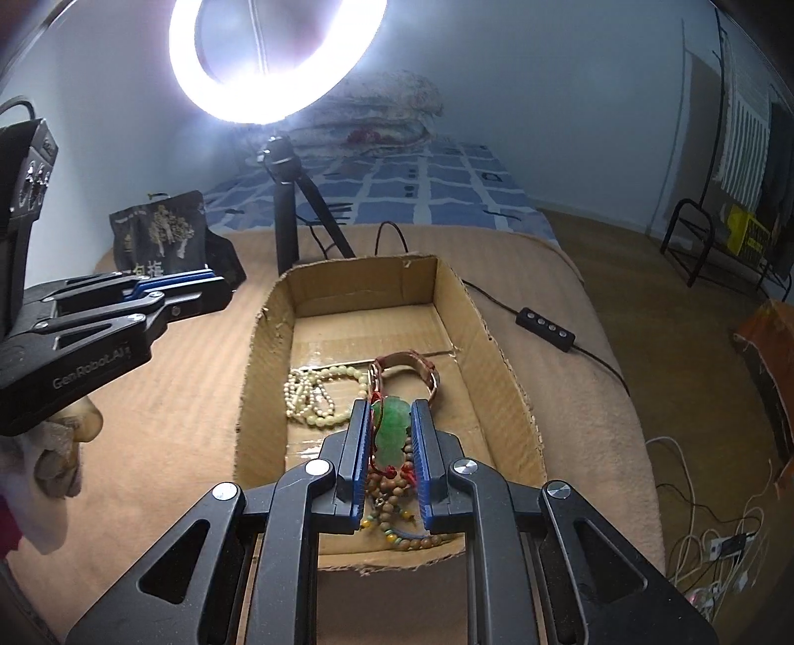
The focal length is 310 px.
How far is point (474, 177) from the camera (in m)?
0.771
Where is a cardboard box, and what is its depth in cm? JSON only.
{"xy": [360, 310], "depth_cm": 33.0}
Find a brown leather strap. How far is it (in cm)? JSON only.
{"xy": [426, 370], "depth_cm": 24.9}
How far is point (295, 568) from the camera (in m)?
0.044
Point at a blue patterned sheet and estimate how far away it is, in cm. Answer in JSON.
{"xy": [450, 182], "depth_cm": 71.9}
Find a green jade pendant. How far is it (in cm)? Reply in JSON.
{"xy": [390, 439], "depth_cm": 11.7}
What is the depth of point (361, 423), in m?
0.103
